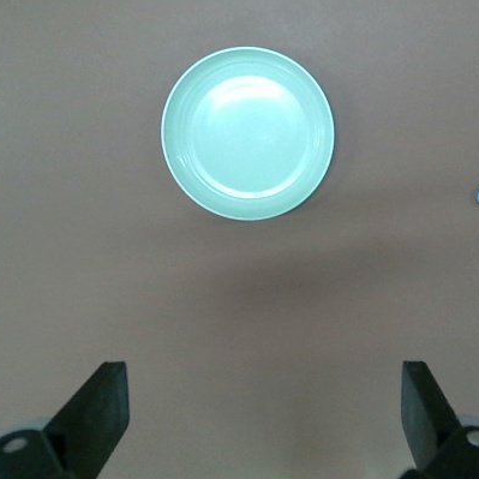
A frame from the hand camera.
Is the gripper more to the left than the green plate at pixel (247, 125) is? Return a boolean. false
Tell me whether the jaws would still fall short of the green plate once pushed 850 mm along their axis. Return a boolean. false
State the up/down offset of the green plate from the gripper's pointing line in the gripper's frame. Roughly is fine. Jog 111 mm up.
